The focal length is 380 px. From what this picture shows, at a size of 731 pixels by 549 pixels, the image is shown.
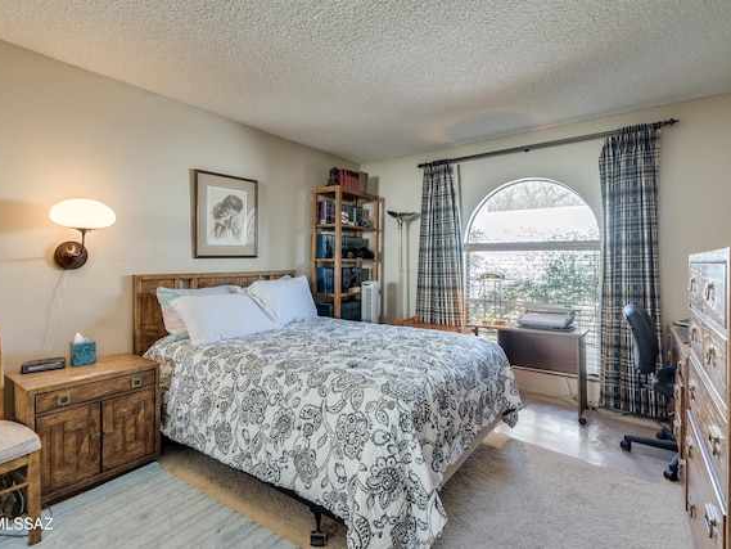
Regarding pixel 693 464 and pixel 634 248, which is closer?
pixel 693 464

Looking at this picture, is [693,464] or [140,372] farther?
[140,372]

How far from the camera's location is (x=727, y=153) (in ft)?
9.74

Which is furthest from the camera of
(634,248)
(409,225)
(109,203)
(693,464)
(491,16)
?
(409,225)

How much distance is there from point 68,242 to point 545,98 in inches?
143

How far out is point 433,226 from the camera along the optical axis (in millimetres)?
4246

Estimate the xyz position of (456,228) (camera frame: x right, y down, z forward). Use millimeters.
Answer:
(985, -504, 4129)

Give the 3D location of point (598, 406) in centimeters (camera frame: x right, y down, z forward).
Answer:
(207, 118, 344)

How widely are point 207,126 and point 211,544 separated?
3.00m

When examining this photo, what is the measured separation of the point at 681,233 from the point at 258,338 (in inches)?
135

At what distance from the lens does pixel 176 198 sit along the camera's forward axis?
3003mm

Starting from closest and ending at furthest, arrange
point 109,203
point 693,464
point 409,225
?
point 693,464 < point 109,203 < point 409,225

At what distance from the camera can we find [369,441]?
155 centimetres

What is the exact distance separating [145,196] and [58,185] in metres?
0.55

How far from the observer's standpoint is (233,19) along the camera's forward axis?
1986mm

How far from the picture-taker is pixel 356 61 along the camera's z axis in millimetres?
2415

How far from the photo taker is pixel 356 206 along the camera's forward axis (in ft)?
15.5

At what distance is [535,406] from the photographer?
3.50 metres

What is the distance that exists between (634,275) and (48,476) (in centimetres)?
423

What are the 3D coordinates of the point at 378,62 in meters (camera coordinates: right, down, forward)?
(0.08, -1.37, 2.44)

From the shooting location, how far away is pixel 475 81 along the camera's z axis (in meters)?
2.72

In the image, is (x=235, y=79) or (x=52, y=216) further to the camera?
(x=235, y=79)

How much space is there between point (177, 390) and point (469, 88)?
293cm
